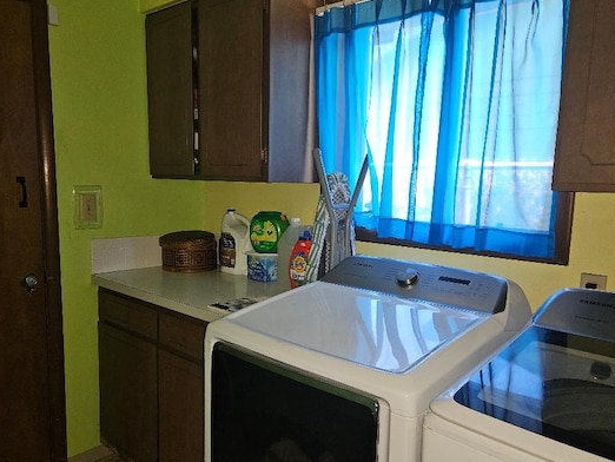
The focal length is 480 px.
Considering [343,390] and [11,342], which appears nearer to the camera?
[343,390]

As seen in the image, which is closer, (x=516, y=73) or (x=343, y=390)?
(x=343, y=390)

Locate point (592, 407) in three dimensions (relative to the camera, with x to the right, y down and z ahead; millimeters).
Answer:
(567, 351, 946)

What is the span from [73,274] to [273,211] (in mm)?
951

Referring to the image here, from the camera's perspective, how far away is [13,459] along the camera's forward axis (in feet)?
6.63

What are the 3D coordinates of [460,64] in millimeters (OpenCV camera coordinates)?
(514, -560, 1640)

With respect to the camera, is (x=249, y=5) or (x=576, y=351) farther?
(x=249, y=5)

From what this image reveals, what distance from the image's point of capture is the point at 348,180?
71.7 inches

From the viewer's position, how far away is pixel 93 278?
222 cm

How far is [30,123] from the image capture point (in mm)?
1982

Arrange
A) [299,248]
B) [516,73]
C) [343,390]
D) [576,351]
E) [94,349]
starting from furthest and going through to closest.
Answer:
[94,349], [299,248], [516,73], [576,351], [343,390]

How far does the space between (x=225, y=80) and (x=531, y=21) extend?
117 cm

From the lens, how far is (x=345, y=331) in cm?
117

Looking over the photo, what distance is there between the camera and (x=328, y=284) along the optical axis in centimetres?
153

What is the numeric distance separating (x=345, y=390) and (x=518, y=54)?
1.18 meters

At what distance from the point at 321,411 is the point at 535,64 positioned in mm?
1215

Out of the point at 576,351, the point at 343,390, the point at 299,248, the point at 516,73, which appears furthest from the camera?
the point at 299,248

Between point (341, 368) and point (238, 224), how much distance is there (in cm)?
146

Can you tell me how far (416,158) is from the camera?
175 centimetres

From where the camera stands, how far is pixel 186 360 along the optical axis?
180 centimetres

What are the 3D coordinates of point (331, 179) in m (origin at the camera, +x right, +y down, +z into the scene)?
(0.09, -0.19, 1.76)

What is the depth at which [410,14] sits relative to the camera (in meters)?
1.75

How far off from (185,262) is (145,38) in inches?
43.1
